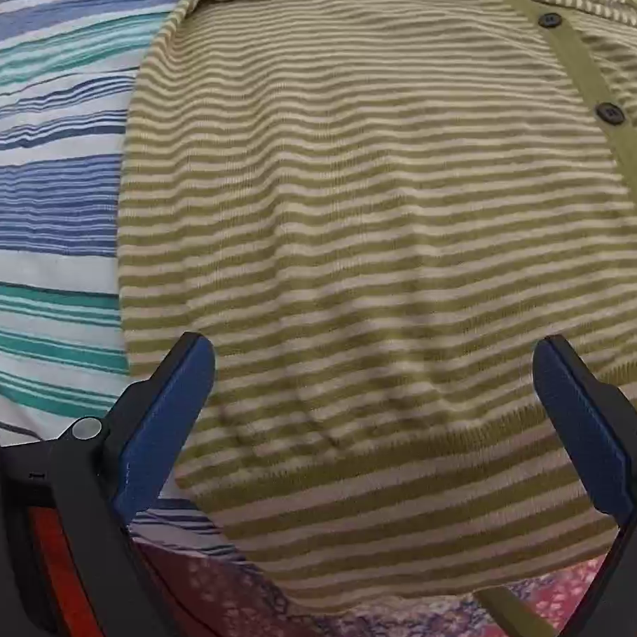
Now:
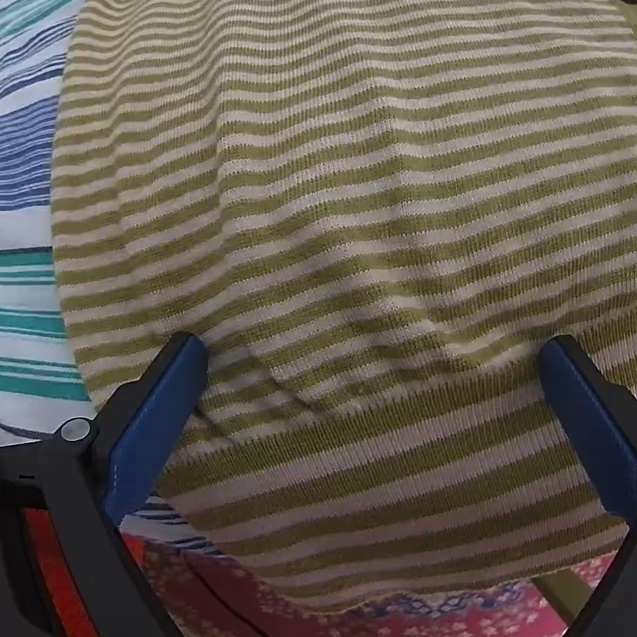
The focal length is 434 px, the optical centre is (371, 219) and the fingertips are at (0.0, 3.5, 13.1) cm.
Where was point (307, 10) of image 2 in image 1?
[347, 115]
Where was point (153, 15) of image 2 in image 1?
[207, 95]
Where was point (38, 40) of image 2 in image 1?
[87, 88]
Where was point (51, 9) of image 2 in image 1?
[96, 56]
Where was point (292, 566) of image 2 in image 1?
[304, 570]
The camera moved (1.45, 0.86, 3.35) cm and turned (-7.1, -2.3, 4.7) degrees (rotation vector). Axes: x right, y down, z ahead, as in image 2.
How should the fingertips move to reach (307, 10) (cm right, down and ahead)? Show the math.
In image 1: (347, 115)
Lens distortion: too large to triangulate
Estimated depth ≈ 13.9 cm
Right of the camera ≈ -2.3 cm
Down from the camera ≈ -7.4 cm
Offset = (right, down, depth) − fingertips = (-2.3, -7.4, 13.9) − (0.0, 3.5, 13.1) = (-2.3, -10.9, 0.8) cm
Between the fingers? no
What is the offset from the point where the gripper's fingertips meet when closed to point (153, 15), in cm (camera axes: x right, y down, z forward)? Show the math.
In image 1: (207, 95)
Lens distortion: too large to triangulate
Estimated depth ≈ 14.6 cm
Right of the camera ≈ -8.9 cm
Down from the camera ≈ -8.3 cm
Offset = (right, down, depth) − fingertips = (-8.9, -8.3, 14.6) − (0.0, 3.5, 13.1) = (-8.9, -11.8, 1.5) cm
Between the fingers? no
